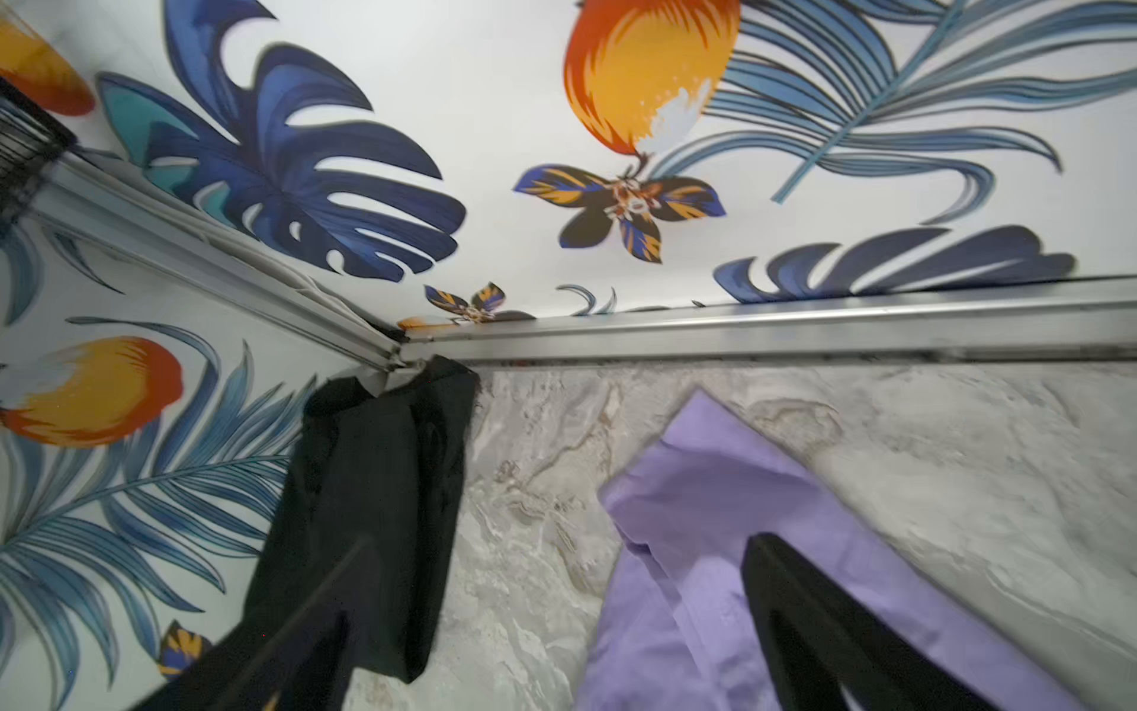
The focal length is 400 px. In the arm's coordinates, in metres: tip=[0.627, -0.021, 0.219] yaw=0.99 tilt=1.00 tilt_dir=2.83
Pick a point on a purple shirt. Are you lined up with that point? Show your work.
Purple shirt: at (694, 522)
Going straight down, the gripper lands at: (679, 554)
Error right in the picture ≈ 0.012 m
Error up in the picture ≈ 0.018 m
Picture right, in the arm's axes = (cos(yaw), sin(yaw)) = (cos(0.99), sin(0.99)) = (0.549, 0.836)
Picture up, in the arm's axes = (-sin(yaw), cos(yaw)) = (-0.836, 0.549)
Move = error right × picture right + error up × picture up = 0.012 × (0.549, 0.836) + 0.018 × (-0.836, 0.549) = (-0.008, 0.020) m
Target = tip + move = (0.627, -0.021) + (-0.008, 0.020) = (0.619, -0.001) m
Length of the move = √((-0.008)² + 0.020²) = 0.022 m
Lined up (within 0.02 m)? 0.022 ≥ 0.02, so no
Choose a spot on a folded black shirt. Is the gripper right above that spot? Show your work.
Folded black shirt: at (368, 493)
Going straight down, the gripper lands at: (679, 554)
Error right in the picture ≈ -0.256 m
Error up in the picture ≈ 0.046 m
Picture right, in the arm's axes = (cos(yaw), sin(yaw)) = (cos(0.99), sin(0.99)) = (0.549, 0.836)
Picture up, in the arm's axes = (-sin(yaw), cos(yaw)) = (-0.836, 0.549)
Move = error right × picture right + error up × picture up = -0.256 × (0.549, 0.836) + 0.046 × (-0.836, 0.549) = (-0.179, -0.189) m
Target = tip + move = (0.627, -0.021) + (-0.179, -0.189) = (0.448, -0.210) m
Length of the move = √((-0.179)² + (-0.189)²) = 0.260 m
Lined up (within 0.02 m)? 0.260 ≥ 0.02, so no
